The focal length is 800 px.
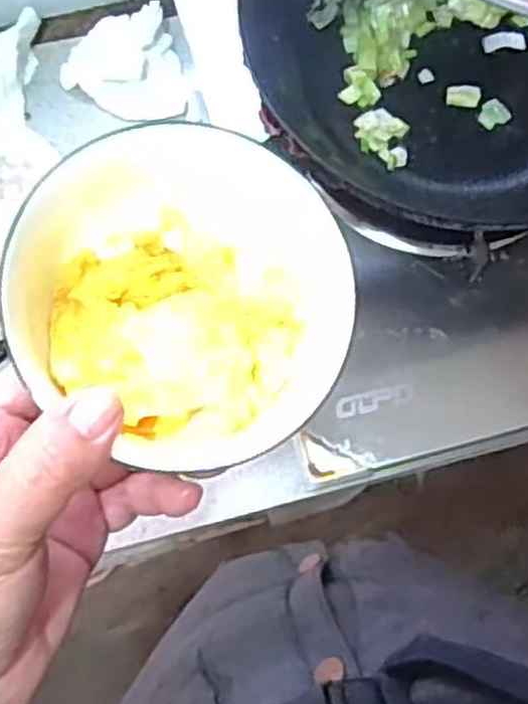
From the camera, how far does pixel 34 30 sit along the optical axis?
2.380 ft

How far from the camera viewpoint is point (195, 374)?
0.30 m

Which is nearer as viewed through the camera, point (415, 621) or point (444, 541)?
point (415, 621)

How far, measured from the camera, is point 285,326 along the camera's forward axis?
33.2cm

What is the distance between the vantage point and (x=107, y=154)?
0.31 m

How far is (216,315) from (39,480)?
0.308ft

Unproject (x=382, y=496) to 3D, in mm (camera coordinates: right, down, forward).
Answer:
(203, 242, 1385)

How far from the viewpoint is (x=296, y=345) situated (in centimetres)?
32.9

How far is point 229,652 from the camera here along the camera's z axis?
387mm

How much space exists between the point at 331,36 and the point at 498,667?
0.42m

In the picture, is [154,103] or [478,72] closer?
[478,72]

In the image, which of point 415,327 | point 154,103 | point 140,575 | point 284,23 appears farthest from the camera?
point 140,575

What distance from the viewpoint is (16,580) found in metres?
0.27

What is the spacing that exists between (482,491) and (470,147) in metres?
0.98

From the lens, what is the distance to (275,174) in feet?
1.02

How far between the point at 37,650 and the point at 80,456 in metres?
0.09

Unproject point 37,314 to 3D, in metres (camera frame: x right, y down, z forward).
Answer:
(-0.086, -0.015, 0.305)

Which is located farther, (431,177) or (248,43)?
(431,177)

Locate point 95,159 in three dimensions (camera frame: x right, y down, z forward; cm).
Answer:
(-6.5, -7.5, 30.4)

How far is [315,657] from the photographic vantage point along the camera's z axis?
1.206ft

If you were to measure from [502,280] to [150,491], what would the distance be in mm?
364

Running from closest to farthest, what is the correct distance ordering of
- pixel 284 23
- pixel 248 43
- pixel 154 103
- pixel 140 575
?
pixel 248 43 → pixel 284 23 → pixel 154 103 → pixel 140 575

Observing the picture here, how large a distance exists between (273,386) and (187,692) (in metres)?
0.16
